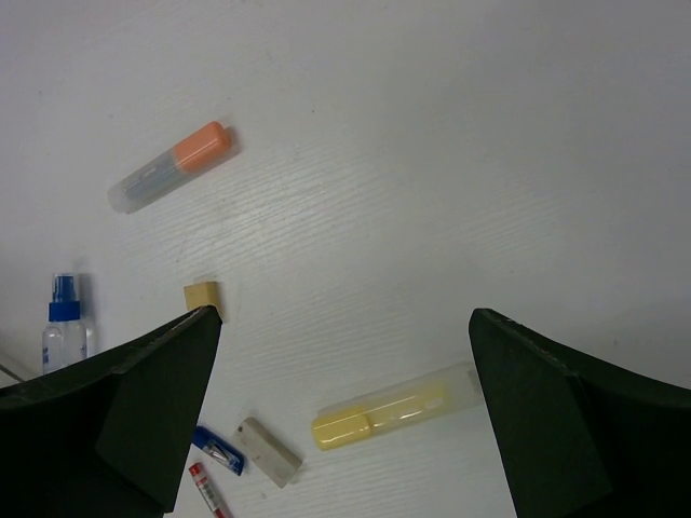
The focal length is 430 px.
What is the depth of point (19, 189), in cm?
39.1
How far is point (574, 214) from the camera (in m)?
0.265
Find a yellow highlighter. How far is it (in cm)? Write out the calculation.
Location: (394, 407)
Edge pixels: (388, 387), (402, 427)
Apparent size = sqrt((402 - 388)^2 + (427 - 387)^2) = 42 px
Actual size ≈ 2.7 cm
Distance = focal length * actual size / apparent size = 430 * 2.7 / 42 = 27.6 cm
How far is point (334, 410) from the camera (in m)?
0.306
